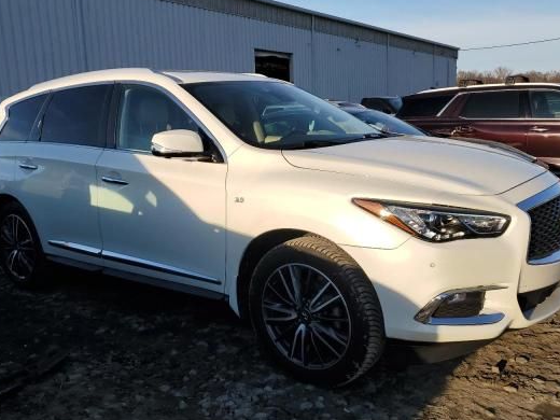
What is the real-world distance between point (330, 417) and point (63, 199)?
8.47ft

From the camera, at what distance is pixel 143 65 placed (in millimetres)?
15977

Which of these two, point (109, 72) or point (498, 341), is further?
point (109, 72)

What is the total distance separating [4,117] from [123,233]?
2036mm

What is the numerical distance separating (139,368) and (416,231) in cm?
182

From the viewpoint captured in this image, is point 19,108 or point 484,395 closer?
point 484,395

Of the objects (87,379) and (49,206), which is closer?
(87,379)

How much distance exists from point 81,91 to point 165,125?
3.46 ft

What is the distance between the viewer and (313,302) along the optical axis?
2.93 m

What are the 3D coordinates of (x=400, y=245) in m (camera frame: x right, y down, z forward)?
(0.55, 0.16, 2.60)

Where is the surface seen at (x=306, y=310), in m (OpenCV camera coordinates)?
(0.14, 0.53, 2.97)

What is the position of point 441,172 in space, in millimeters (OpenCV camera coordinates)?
(818, -188, 2891)

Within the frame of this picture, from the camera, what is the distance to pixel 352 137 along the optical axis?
371 cm

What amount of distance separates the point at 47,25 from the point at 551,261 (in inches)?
532

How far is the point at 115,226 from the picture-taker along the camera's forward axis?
12.5ft

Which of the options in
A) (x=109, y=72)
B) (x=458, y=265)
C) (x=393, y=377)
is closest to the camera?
(x=458, y=265)

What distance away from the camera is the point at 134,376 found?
320cm

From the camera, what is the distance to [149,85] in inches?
151

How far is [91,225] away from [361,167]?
2.10 meters

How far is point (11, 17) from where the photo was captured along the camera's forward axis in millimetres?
12725

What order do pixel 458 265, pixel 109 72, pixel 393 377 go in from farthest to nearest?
1. pixel 109 72
2. pixel 393 377
3. pixel 458 265

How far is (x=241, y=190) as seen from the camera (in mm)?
3135

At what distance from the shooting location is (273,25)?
2106cm
